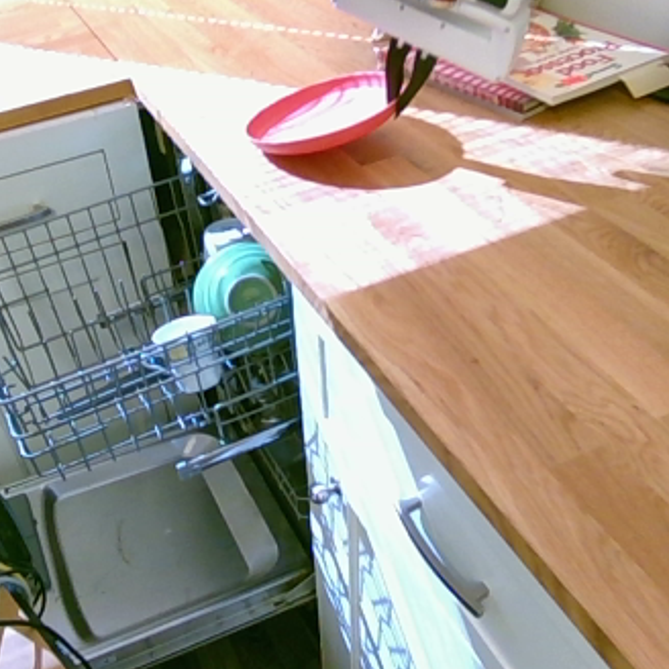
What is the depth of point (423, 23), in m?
0.790
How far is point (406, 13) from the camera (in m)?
0.792
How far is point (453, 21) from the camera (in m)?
0.772
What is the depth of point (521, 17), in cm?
73.5
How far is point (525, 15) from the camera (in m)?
0.742
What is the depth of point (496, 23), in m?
0.751
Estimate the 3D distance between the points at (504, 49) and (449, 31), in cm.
5.7
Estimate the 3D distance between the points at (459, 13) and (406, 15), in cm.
5.4
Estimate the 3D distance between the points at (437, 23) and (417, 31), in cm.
2.4
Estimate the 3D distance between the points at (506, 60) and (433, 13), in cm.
8.5
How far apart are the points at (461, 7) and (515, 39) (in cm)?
6.0
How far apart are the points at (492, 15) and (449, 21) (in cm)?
4.4
